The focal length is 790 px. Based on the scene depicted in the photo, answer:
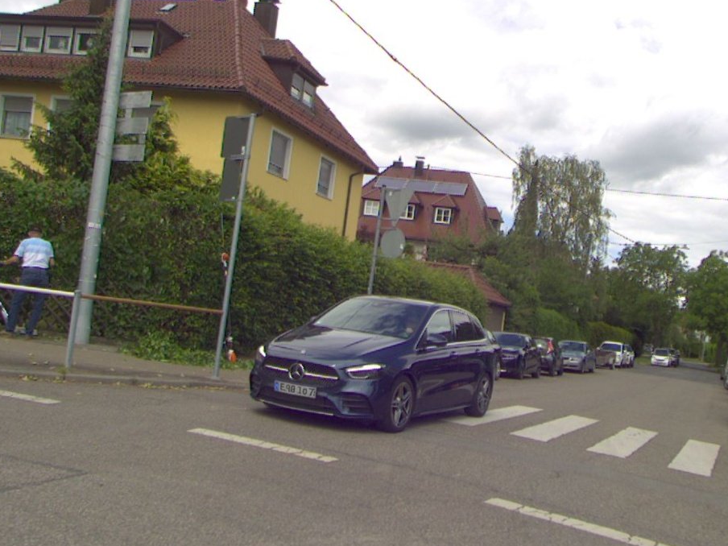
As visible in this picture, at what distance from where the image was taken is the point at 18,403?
26.0 feet

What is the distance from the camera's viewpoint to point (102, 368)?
1067 centimetres

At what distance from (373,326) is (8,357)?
4.65m

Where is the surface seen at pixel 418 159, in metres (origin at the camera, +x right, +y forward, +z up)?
(4.10, 58.41, 7.99)

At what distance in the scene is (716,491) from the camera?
7969 millimetres

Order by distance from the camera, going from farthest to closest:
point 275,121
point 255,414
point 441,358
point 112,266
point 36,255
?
point 275,121, point 112,266, point 36,255, point 441,358, point 255,414

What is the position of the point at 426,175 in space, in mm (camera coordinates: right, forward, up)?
(4618, 57926, 6818)

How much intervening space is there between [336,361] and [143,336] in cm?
630

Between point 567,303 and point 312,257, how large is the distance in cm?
3415

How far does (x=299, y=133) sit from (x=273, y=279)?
13430mm

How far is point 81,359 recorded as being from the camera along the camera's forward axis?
11356mm

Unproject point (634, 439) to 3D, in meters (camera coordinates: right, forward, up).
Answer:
(4.06, 11.49, -2.39)

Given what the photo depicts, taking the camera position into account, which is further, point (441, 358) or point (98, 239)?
point (98, 239)

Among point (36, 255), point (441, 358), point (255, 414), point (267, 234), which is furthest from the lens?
point (267, 234)

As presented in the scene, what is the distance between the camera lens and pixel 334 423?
30.2 feet

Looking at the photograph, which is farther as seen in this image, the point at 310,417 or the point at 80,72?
the point at 80,72

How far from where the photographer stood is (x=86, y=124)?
60.2ft

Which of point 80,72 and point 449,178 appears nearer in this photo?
point 80,72

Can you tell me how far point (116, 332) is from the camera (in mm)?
13817

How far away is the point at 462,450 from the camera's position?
8321mm

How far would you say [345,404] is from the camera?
8536mm

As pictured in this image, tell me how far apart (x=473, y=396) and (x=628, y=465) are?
2.69 metres

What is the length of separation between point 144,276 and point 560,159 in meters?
52.0
